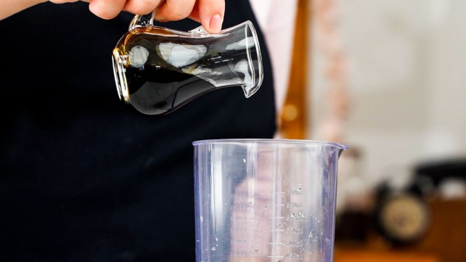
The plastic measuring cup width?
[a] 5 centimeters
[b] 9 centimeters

[b]

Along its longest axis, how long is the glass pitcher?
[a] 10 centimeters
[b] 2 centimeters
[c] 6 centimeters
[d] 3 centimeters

[a]

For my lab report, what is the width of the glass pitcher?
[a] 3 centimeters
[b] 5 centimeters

[b]

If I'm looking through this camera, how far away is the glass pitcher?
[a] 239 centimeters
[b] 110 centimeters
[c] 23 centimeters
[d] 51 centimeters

[d]

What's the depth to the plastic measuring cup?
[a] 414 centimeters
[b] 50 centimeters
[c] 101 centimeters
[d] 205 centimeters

[b]

